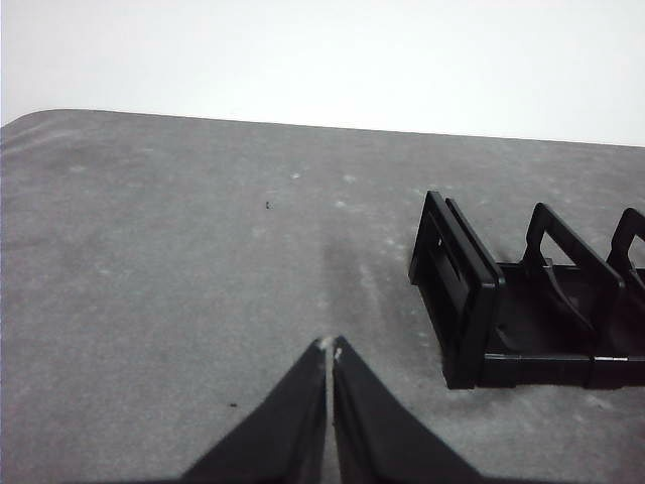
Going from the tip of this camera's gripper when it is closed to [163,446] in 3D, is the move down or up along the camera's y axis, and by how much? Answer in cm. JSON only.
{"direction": "down", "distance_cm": 7.3}

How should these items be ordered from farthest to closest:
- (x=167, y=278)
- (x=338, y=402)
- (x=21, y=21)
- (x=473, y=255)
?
(x=21, y=21), (x=167, y=278), (x=473, y=255), (x=338, y=402)

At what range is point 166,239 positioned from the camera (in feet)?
1.301

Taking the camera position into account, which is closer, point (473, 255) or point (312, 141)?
point (473, 255)

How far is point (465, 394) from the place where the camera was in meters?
0.276

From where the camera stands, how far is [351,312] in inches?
13.11

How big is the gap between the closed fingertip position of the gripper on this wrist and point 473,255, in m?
0.162

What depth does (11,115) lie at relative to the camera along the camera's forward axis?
0.684 metres

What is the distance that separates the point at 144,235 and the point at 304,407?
0.354 metres

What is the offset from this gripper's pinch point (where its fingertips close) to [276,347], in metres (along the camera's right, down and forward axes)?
(-0.036, 0.038, 0.173)

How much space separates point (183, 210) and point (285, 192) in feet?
0.364

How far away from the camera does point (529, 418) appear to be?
10.42 inches

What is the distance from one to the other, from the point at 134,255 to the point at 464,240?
257 mm

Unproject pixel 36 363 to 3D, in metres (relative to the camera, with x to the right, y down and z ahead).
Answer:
(-0.172, 0.071, 0.269)

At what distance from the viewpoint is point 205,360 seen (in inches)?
11.10

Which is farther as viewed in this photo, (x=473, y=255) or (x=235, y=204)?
(x=235, y=204)

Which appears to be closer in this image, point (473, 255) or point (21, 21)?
point (473, 255)

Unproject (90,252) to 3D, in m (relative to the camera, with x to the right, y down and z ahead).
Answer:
(-0.193, 0.008, 0.371)

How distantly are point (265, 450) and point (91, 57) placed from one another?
0.723 metres

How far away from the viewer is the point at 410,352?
303 mm

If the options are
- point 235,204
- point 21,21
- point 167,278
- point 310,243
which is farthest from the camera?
point 21,21

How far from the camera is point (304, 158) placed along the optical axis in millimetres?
589

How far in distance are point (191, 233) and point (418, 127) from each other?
445mm

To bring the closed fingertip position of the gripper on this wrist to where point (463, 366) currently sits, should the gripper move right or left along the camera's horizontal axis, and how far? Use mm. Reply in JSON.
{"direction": "right", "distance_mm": 78}

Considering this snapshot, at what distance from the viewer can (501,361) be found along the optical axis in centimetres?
27.4

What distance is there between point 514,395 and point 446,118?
52.8 cm

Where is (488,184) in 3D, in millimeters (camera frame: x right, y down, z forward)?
(195, -72, 566)
